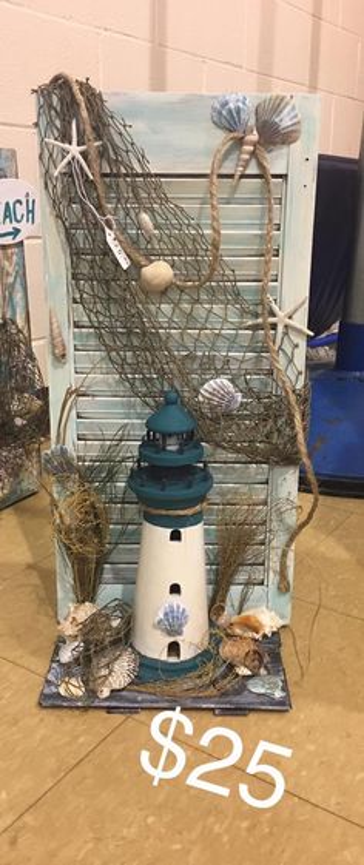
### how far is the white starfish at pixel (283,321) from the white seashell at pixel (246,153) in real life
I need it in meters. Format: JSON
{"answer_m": 0.21}

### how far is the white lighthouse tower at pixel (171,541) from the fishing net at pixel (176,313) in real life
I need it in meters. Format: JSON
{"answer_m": 0.29}

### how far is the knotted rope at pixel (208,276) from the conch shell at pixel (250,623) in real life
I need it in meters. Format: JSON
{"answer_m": 0.46}

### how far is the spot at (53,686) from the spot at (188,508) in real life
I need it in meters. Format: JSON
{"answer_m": 0.28}

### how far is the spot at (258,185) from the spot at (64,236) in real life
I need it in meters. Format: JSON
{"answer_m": 0.25}

